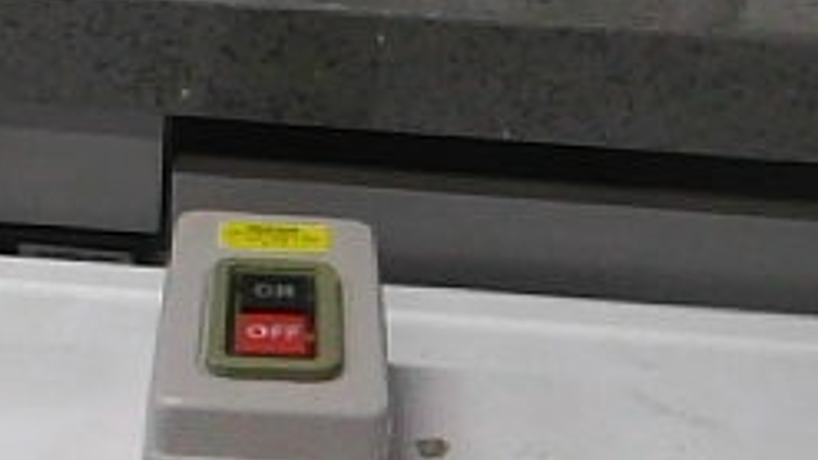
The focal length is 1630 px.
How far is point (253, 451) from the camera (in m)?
0.380
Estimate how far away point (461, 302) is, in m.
0.525
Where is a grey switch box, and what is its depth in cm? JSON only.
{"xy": [266, 421], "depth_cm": 37.7}
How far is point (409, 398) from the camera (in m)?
0.474
